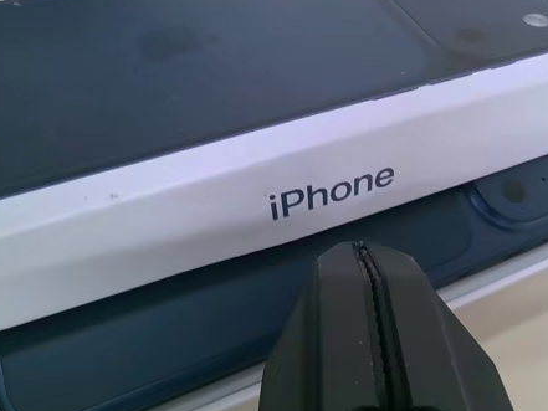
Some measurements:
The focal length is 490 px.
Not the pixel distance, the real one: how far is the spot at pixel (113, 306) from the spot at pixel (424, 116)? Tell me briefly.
3.2 inches or so.
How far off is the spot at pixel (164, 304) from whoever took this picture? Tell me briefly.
Roughly 4.4 inches from the viewpoint.
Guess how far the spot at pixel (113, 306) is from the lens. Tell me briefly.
The depth is 4.4 inches.
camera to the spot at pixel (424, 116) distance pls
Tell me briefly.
4.1 inches from the camera.
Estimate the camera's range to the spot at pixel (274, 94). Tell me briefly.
It's about 4.3 inches away.
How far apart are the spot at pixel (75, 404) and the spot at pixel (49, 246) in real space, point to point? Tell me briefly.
Close to 1.3 inches.
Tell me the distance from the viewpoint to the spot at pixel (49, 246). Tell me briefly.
About 3.7 inches from the camera.
